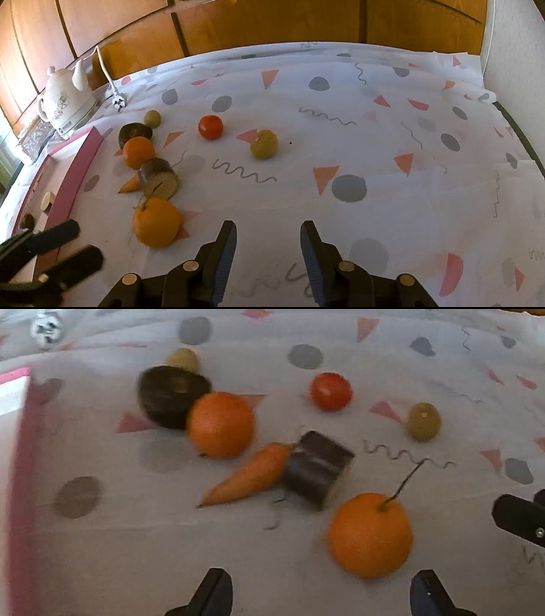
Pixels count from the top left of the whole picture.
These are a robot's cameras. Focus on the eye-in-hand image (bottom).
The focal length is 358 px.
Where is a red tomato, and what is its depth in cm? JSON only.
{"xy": [330, 392], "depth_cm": 24.8}
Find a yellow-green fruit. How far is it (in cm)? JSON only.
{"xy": [425, 421], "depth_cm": 25.0}
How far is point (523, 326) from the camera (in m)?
0.493
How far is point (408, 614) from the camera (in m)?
0.160
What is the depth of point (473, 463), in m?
0.253
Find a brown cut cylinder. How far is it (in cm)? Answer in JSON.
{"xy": [319, 470], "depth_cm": 17.6}
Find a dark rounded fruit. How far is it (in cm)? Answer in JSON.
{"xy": [167, 395], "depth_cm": 19.8}
